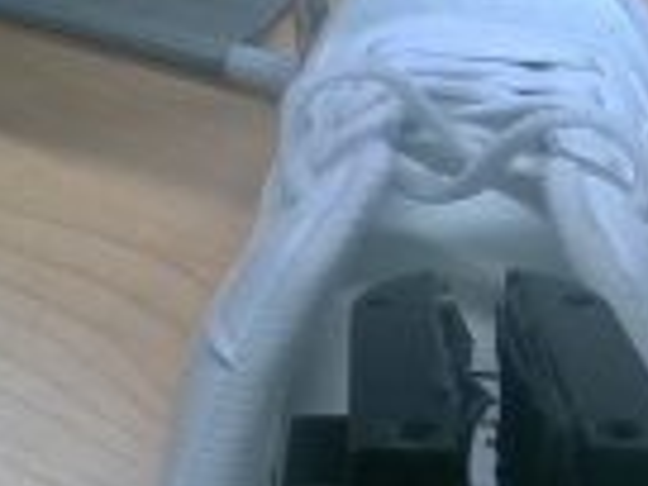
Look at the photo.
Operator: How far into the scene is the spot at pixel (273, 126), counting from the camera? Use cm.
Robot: 30.3 cm
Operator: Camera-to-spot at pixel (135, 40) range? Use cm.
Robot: 32.5 cm
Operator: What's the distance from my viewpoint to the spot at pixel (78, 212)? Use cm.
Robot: 28.9 cm
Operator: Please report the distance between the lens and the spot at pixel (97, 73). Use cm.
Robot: 32.6 cm
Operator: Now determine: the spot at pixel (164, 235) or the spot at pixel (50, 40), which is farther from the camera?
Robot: The spot at pixel (50, 40)
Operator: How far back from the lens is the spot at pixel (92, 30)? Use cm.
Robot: 33.2 cm
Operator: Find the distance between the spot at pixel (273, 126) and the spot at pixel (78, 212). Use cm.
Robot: 6.0 cm
